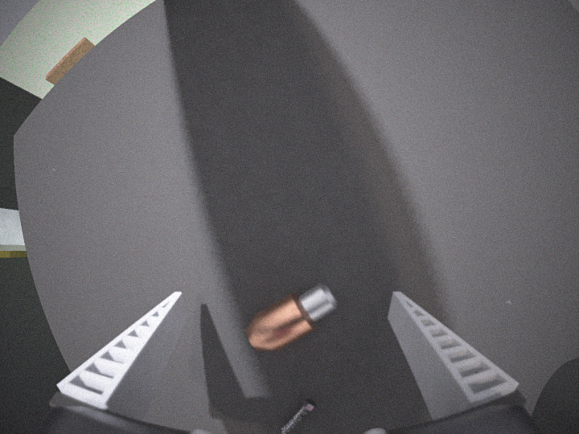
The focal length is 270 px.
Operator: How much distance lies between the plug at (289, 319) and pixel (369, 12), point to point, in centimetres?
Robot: Approximately 18.0cm.
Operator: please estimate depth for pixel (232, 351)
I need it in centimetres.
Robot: Approximately 12.5cm.
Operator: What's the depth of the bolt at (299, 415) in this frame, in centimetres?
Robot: Approximately 11.4cm.
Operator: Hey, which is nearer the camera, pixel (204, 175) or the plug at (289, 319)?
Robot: The plug at (289, 319).
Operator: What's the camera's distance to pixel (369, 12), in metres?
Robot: Approximately 0.132m.
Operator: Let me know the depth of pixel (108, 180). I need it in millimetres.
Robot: Approximately 142mm.
